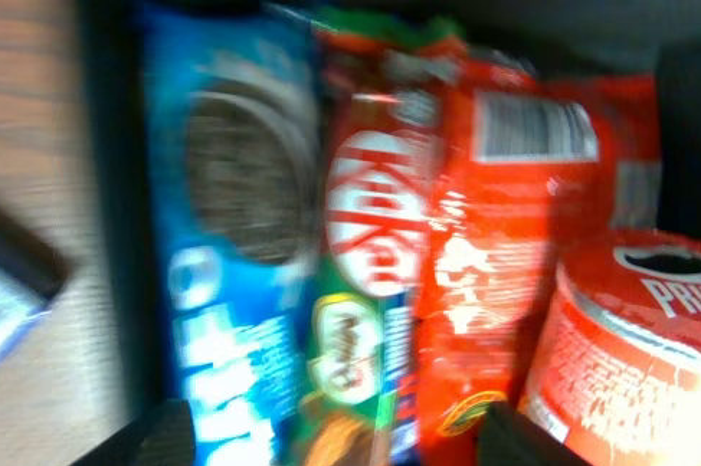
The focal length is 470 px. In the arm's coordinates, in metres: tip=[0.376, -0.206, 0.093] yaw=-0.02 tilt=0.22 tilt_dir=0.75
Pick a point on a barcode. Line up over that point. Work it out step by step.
Barcode: pixel (537, 130)
Going straight down, the gripper lands at: (309, 351)
Gap right in the image ≈ 0.070 m
Gap up in the image ≈ 0.057 m
Image right, in the arm's axes = (cos(yaw), sin(yaw)) = (cos(-0.02), sin(-0.02)) = (1.000, -0.020)
Image up, in the arm's axes = (-sin(yaw), cos(yaw)) = (0.020, 1.000)
Move = gap right × image right + gap up × image up = 0.070 × (1.000, -0.020) + 0.057 × (0.020, 1.000) = (0.071, 0.056) m
Target = tip + move = (0.376, -0.206) + (0.071, 0.056) = (0.447, -0.150) m
Length of the move = √(0.071² + 0.056²) = 0.090 m
Lined up to begin with (within 0.02 m)? 0.090 ≥ 0.02, so no
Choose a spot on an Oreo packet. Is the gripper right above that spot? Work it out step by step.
Oreo packet: pixel (231, 99)
Going straight down, the gripper lands at: (309, 351)
Gap right in the image ≈ -0.018 m
Gap up in the image ≈ 0.064 m
Image right, in the arm's axes = (cos(yaw), sin(yaw)) = (cos(-0.02), sin(-0.02)) = (1.000, -0.020)
Image up, in the arm's axes = (-sin(yaw), cos(yaw)) = (0.020, 1.000)
Move = gap right × image right + gap up × image up = -0.018 × (1.000, -0.020) + 0.064 × (0.020, 1.000) = (-0.017, 0.064) m
Target = tip + move = (0.376, -0.206) + (-0.017, 0.064) = (0.359, -0.142) m
Length of the move = √((-0.017)² + 0.064²) = 0.066 m
Lined up (within 0.02 m)? 0.066 ≥ 0.02, so no
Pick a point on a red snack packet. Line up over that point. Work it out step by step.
Red snack packet: pixel (550, 180)
Going straight down, the gripper lands at: (309, 351)
Gap right in the image ≈ 0.076 m
Gap up in the image ≈ 0.043 m
Image right, in the arm's axes = (cos(yaw), sin(yaw)) = (cos(-0.02), sin(-0.02)) = (1.000, -0.020)
Image up, in the arm's axes = (-sin(yaw), cos(yaw)) = (0.020, 1.000)
Move = gap right × image right + gap up × image up = 0.076 × (1.000, -0.020) + 0.043 × (0.020, 1.000) = (0.077, 0.041) m
Target = tip + move = (0.376, -0.206) + (0.077, 0.041) = (0.453, -0.165) m
Length of the move = √(0.077² + 0.041²) = 0.087 m
Lined up to begin with (within 0.02 m)? 0.087 ≥ 0.02, so no
